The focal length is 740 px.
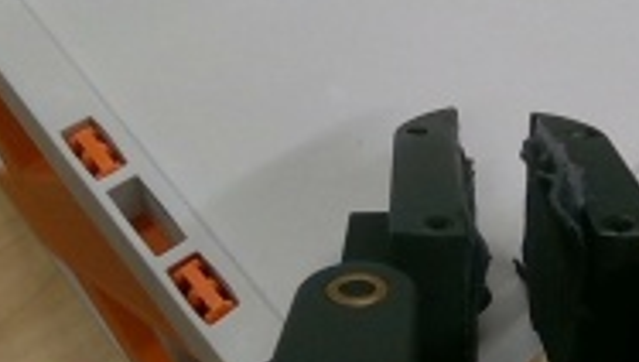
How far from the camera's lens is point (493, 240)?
9.6 cm

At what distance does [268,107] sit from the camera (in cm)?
10.4

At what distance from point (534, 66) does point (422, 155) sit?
0.04 meters

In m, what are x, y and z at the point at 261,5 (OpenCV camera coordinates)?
(-0.009, -0.027, 0.116)

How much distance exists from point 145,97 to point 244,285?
42 mm

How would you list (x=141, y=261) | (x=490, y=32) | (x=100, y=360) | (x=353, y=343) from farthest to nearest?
(x=100, y=360) > (x=490, y=32) > (x=141, y=261) > (x=353, y=343)

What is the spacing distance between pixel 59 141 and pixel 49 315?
0.19 meters

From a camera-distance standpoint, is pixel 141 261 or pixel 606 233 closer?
pixel 606 233

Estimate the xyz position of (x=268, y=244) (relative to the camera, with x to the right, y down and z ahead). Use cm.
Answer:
(-0.6, 0.8, 9.4)

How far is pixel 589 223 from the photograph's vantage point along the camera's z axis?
74mm

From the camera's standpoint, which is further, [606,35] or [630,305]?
[606,35]

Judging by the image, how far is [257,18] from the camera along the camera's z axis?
114 mm

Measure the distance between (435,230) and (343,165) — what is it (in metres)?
0.03

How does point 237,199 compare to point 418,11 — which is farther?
point 418,11

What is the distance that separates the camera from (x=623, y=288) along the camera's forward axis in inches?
2.88

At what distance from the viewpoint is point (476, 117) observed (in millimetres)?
108

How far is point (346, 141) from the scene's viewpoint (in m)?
0.10

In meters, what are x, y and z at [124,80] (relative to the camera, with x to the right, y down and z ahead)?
(-0.029, -0.016, 0.119)

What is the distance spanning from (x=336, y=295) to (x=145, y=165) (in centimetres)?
4.7

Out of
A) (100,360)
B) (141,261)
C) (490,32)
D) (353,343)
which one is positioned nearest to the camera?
(353,343)

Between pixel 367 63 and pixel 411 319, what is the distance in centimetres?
5.4

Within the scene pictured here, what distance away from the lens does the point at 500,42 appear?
0.391 ft

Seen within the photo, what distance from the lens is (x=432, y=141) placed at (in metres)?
0.09
